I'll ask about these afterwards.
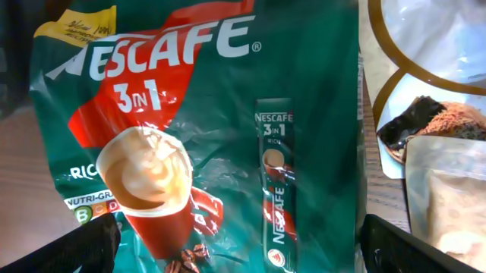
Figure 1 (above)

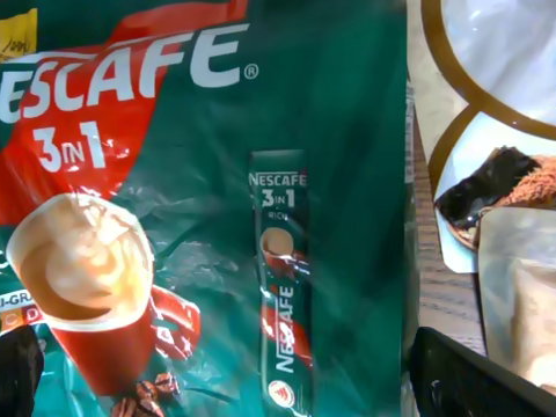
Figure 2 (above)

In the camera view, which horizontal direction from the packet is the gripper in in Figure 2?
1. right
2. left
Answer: 2
